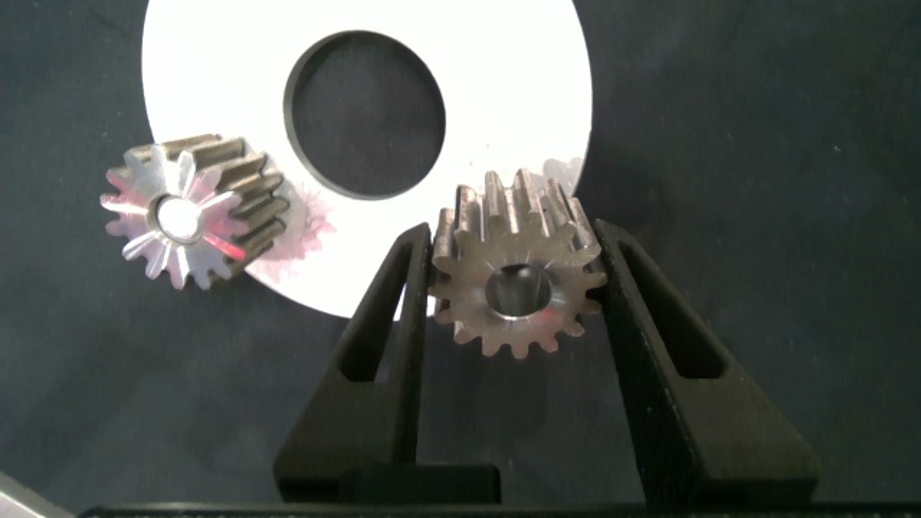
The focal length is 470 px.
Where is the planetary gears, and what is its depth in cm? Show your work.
Location: (515, 282)
Endpoints: (513, 352), (526, 172)
Size in pixels = √((526 − 513)² + (352 − 172)²) = 180 px
Real size ≈ 4.6 cm
Depth = focal length × real size ÷ size in pixels = 470 × 4.6 ÷ 180 = 12.0 cm
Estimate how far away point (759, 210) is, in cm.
15.2
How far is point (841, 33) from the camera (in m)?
0.132
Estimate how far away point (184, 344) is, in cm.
18.6
